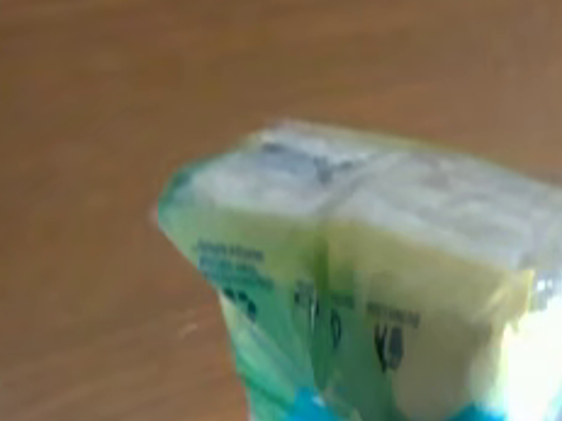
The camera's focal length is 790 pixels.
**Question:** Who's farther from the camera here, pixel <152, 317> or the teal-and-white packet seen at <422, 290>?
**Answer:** Pixel <152, 317>

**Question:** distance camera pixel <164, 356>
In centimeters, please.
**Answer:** Approx. 35.8 centimeters

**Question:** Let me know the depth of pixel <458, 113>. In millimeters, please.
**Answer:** Approx. 347 millimeters

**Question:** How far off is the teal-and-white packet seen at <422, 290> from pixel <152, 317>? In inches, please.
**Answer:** Approx. 11.6 inches

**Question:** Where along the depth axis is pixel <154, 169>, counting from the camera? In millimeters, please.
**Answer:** Approx. 349 millimeters

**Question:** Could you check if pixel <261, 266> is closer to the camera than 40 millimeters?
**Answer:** No

